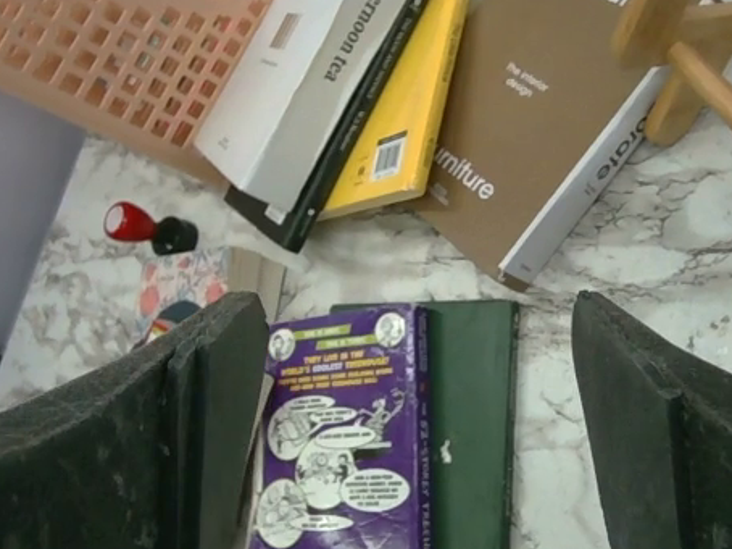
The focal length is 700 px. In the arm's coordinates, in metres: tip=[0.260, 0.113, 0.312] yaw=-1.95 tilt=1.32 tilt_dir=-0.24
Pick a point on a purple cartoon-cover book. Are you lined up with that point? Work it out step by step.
Purple cartoon-cover book: at (339, 546)
Spot straight below the gripper: (700, 434)
Error right in the picture ≈ -0.220 m
Error up in the picture ≈ -0.056 m
Picture right, in the arm's axes = (cos(yaw), sin(yaw)) = (cos(-1.95), sin(-1.95)) = (-0.370, -0.929)
Picture up, in the arm's axes = (-sin(yaw), cos(yaw)) = (0.929, -0.370)
Move = error right · picture right + error up · picture up = -0.220 · (-0.370, -0.929) + (-0.056) · (0.929, -0.370) = (0.029, 0.225) m
New position = tip + move = (0.260, 0.113) + (0.029, 0.225) = (0.289, 0.338) m
Distance to move = √(0.029² + 0.225²) = 0.227 m
Lined up (within 0.02 m)? 0.227 ≥ 0.02, so no
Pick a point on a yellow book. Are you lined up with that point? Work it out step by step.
Yellow book: at (382, 180)
Spot straight below the gripper: (700, 434)
Error right in the picture ≈ -0.169 m
Error up in the picture ≈ 0.171 m
Picture right, in the arm's axes = (cos(yaw), sin(yaw)) = (cos(-1.95), sin(-1.95)) = (-0.370, -0.929)
Picture up, in the arm's axes = (-sin(yaw), cos(yaw)) = (0.929, -0.370)
Move = error right · picture right + error up · picture up = -0.169 · (-0.370, -0.929) + 0.171 · (0.929, -0.370) = (0.221, 0.094) m
New position = tip + move = (0.260, 0.113) + (0.221, 0.094) = (0.481, 0.207) m
Distance to move = √(0.221² + 0.094²) = 0.240 m
Lined up (within 0.02 m)? 0.240 ≥ 0.02, so no
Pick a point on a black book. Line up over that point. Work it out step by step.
Black book: at (287, 226)
Spot straight below the gripper: (700, 434)
Error right in the picture ≈ -0.255 m
Error up in the picture ≈ 0.157 m
Picture right, in the arm's axes = (cos(yaw), sin(yaw)) = (cos(-1.95), sin(-1.95)) = (-0.370, -0.929)
Picture up, in the arm's axes = (-sin(yaw), cos(yaw)) = (0.929, -0.370)
Move = error right · picture right + error up · picture up = -0.255 · (-0.370, -0.929) + 0.157 · (0.929, -0.370) = (0.240, 0.179) m
New position = tip + move = (0.260, 0.113) + (0.240, 0.179) = (0.500, 0.292) m
Distance to move = √(0.240² + 0.179²) = 0.299 m
Lined up to begin with (within 0.02 m)? 0.299 ≥ 0.02, so no
